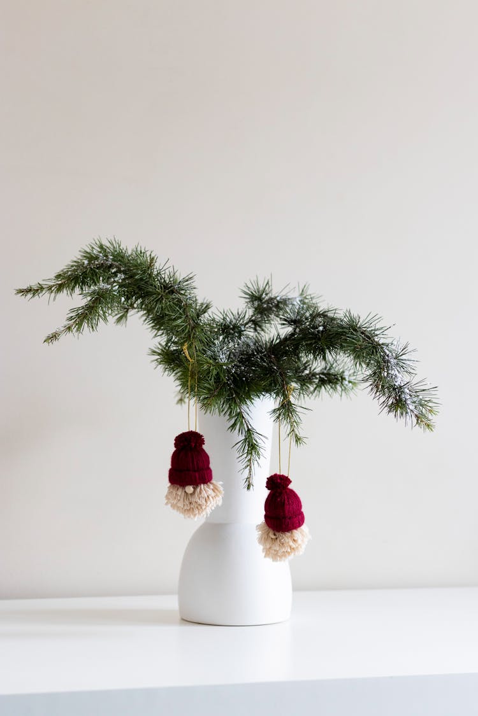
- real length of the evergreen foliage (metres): 0.485
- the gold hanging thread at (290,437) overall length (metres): 0.101
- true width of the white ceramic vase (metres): 0.115
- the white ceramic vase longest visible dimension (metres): 0.255
